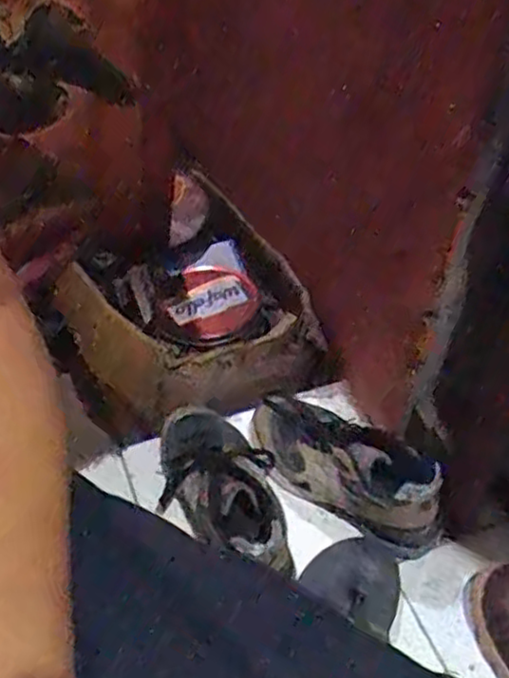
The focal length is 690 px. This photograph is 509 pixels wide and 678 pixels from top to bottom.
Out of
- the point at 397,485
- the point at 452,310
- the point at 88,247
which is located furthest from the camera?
the point at 88,247

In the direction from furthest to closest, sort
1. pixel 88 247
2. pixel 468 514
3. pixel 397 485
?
pixel 88 247
pixel 468 514
pixel 397 485

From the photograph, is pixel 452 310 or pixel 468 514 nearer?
pixel 452 310

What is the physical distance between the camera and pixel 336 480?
81.1cm

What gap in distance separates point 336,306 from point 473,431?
23.0 cm

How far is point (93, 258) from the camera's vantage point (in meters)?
1.020

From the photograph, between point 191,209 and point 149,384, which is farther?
point 191,209

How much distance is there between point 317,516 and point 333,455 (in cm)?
8.6

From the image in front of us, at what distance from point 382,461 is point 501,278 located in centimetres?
27.0

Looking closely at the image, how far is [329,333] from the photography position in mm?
918

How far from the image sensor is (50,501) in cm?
27.1

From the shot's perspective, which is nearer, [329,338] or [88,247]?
[329,338]

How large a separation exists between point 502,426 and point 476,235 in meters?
0.341

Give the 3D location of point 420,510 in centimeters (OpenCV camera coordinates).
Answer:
(18.6, 19.3, 76.9)

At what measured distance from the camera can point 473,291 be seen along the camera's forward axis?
64.5cm

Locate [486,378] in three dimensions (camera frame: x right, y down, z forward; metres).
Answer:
(0.262, 0.044, 0.777)

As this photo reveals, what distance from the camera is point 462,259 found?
613 mm

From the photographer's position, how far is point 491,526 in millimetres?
861

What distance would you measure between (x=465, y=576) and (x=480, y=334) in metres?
0.294

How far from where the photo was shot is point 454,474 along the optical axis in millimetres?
869

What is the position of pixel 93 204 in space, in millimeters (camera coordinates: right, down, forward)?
(-219, -183, 961)

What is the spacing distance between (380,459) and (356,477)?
0.036 metres

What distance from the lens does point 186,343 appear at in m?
0.958
